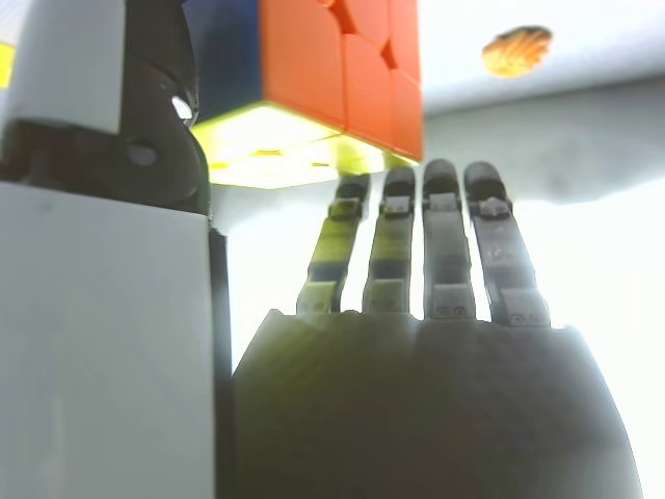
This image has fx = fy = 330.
### What's the range from the camera to the spot at pixel (568, 299)? Answer in mm.
Around 364 millimeters.

### In the actual world, the spot at pixel (641, 142) is how far from the spot at pixel (568, 299)? Answer in mm.
Around 176 millimeters.

### At what distance from the camera does the spot at pixel (641, 142) appear? Answer in mm.
Around 308 millimeters.

